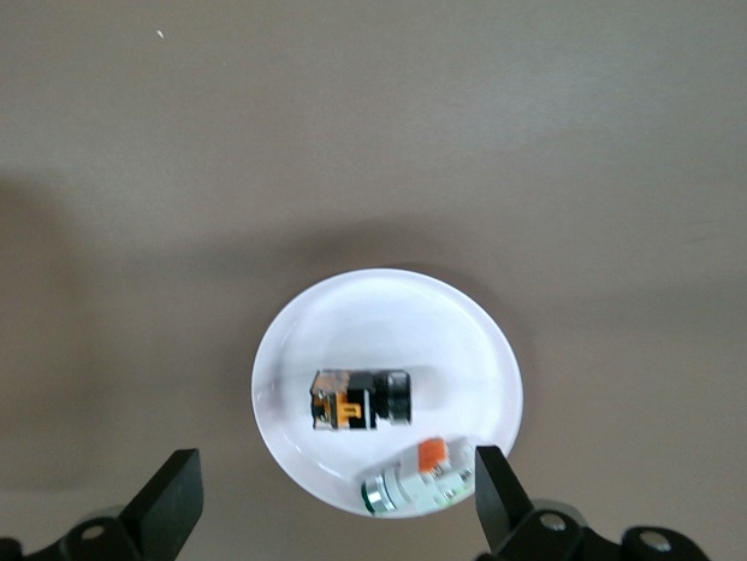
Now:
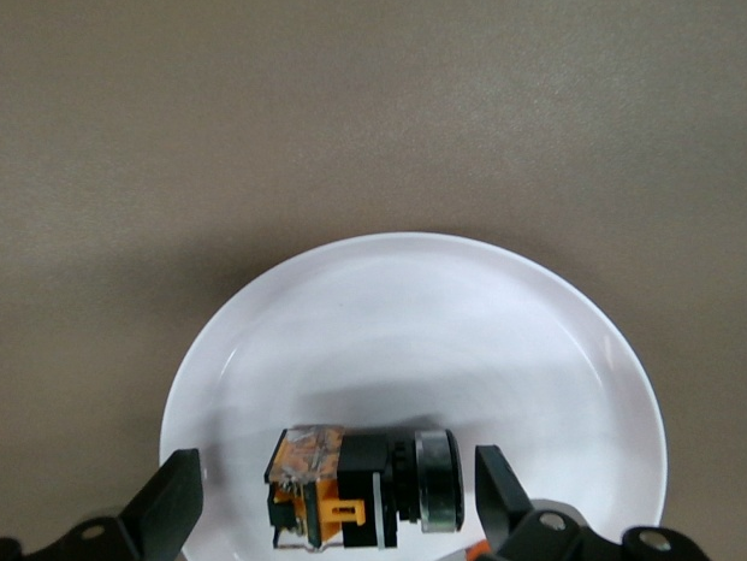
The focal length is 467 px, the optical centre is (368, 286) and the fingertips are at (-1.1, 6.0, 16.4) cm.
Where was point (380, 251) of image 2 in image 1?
[375, 276]
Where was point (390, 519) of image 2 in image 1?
[373, 414]
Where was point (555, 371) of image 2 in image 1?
[468, 345]
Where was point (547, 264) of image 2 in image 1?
[468, 288]
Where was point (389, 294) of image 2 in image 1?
[379, 298]
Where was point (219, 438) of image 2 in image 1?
[282, 374]
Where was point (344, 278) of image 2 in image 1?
[354, 289]
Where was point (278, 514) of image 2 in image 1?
[316, 411]
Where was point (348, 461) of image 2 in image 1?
[353, 385]
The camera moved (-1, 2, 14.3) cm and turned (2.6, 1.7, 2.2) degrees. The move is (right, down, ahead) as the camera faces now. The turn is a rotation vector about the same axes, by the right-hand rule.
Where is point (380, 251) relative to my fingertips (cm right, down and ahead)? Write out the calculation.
Match in image 1: (375, 276)
Lens distortion: small
With the camera's turn undone = (375, 276) rotated by (-2.6, -1.7, -2.2) degrees = (361, 297)
Shift in y = 297 - 251 = 46 px
Pixels from centre = 297 - 286 = 11 px
Depth = (focal length · move down - pixels from centre · move ahead) / shift = (467 · 2 - 11 · 14.3) / 46 = (934 - 157.3) / 46 = 776.7 / 46 = 16.9 cm
Right of the camera = (x - centre x) · depth / focal length = (380 - 368) · 16.9 / 467 = 0.4 cm
Down from the camera = (y - centre y) · depth / focal length = (251 - 286) · 16.9 / 467 = -1.3 cm
From the fingertips = (right, down, depth) - fingertips = (0.4, -1.3, 16.9) - (-1.1, 6.0, 16.4) = (1.5, -7.3, 0.5) cm
Is that point where the fingertips would close? no
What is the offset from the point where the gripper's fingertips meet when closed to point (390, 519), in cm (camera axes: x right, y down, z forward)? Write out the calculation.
Match in image 1: (373, 414)
Lens distortion: small
With the camera's turn undone = (373, 414) rotated by (-2.6, -1.7, -2.2) degrees = (365, 437)
Shift in y = 437 - 519 = -82 px
Pixels from centre = 437 - 286 = 151 px
Depth = (focal length · move down - pixels from centre · move ahead) / shift = (467 · 2 - 151 · 14.3) / (-82) = (934 - 2159.3) / (-82) = -1225.3 / (-82) = 14.9 cm
Right of the camera = (x - centre x) · depth / focal length = (390 - 368) · 14.9 / 467 = 0.7 cm
Down from the camera = (y - centre y) · depth / focal length = (519 - 286) · 14.9 / 467 = 7.4 cm
From the fingertips = (right, down, depth) - fingertips = (0.7, 7.4, 14.9) - (-1.1, 6.0, 16.4) = (1.8, 1.4, -1.5) cm
Is that point where the fingertips would close? maybe
